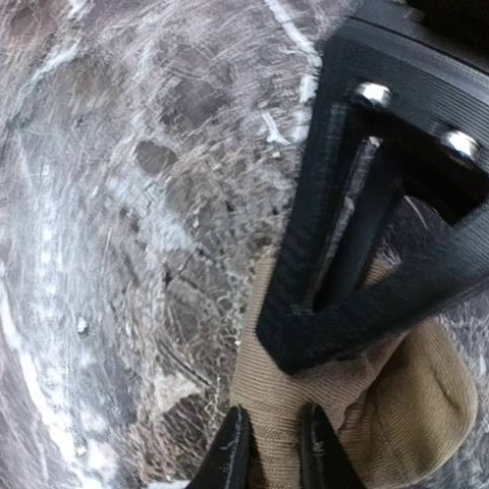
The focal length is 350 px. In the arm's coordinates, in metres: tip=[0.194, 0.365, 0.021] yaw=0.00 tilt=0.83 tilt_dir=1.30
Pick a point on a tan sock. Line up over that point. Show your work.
Tan sock: at (399, 402)
Where the gripper would land: (275, 422)
Error right in the picture ≈ 0.043 m
Error up in the picture ≈ 0.003 m
Picture right, in the arm's axes = (cos(yaw), sin(yaw)) = (cos(0.00), sin(0.00)) = (1.000, 0.000)
Picture up, in the arm's axes = (-sin(yaw), cos(yaw)) = (0.000, 1.000)
Move = error right · picture right + error up · picture up = 0.043 · (1.000, 0.000) + 0.003 · (0.000, 1.000) = (0.043, 0.003) m
New position = tip + move = (0.194, 0.365) + (0.043, 0.003) = (0.237, 0.368) m
Length of the move = √(0.043² + 0.003²) = 0.043 m
Already lined up (within 0.02 m)? 0.043 ≥ 0.02, so no
